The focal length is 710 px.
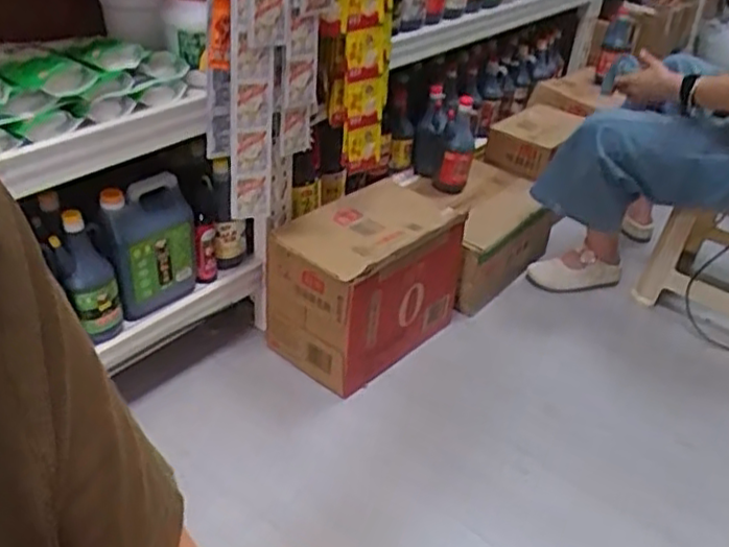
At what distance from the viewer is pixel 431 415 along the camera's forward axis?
1.29m

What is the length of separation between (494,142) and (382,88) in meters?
0.60

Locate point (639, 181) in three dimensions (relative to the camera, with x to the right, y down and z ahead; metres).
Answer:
(0.519, -0.174, 1.338)

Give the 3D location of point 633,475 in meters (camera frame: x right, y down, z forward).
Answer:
(0.469, 0.352, 1.238)

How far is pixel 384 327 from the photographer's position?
4.208 ft

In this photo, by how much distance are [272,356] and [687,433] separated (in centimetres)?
79.7

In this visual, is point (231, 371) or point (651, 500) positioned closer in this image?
point (651, 500)

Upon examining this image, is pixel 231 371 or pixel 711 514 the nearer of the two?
pixel 711 514

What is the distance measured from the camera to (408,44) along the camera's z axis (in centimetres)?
139.7

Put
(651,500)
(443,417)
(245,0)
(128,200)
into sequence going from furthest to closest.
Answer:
1. (443,417)
2. (651,500)
3. (128,200)
4. (245,0)

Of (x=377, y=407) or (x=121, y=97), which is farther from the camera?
(x=377, y=407)

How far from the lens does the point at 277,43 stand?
37.61 inches

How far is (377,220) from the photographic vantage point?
4.413 ft

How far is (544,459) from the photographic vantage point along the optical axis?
1.26 metres

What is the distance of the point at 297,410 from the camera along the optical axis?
1287mm

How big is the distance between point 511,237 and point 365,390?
0.51 m

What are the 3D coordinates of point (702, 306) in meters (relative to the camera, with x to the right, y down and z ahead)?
(0.692, 0.067, 1.455)

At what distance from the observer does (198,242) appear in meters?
1.20

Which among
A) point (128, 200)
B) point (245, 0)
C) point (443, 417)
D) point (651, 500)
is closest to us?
point (245, 0)

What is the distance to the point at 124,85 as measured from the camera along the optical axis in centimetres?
94.8

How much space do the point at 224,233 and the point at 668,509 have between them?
2.899 ft

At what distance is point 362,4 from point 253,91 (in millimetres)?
205

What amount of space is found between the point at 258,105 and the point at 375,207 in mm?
417
